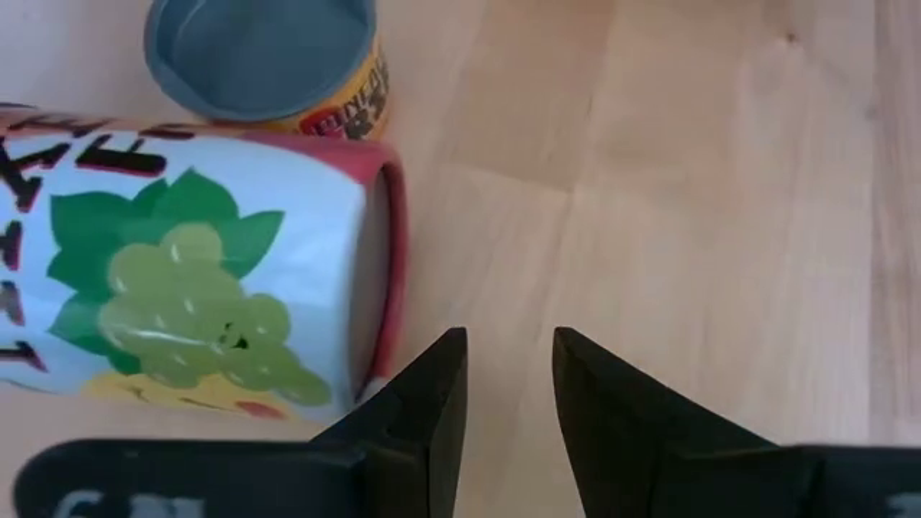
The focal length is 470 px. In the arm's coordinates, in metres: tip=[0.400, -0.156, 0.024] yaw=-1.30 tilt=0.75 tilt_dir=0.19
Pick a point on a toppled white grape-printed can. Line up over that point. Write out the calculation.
Toppled white grape-printed can: pixel (202, 266)
Where the gripper would land: (493, 365)
Gap right in the picture ≈ -0.057 m
Gap up in the picture ≈ 0.004 m
Picture right, in the arm's axes = (cos(yaw), sin(yaw)) = (cos(-1.30), sin(-1.30)) = (0.267, -0.964)
Picture up, in the arm's axes = (-sin(yaw), cos(yaw)) = (0.964, 0.267)
Move = gap right * picture right + gap up * picture up = -0.057 * (0.267, -0.964) + 0.004 * (0.964, 0.267) = (-0.011, 0.056) m
Goal = tip + move = (0.400, -0.156) + (-0.011, 0.056) = (0.389, -0.100) m
Length of the move = sqrt((-0.011)^2 + 0.056^2) = 0.057 m
Lined up already (within 0.02 m)? 0.057 >= 0.02, so no
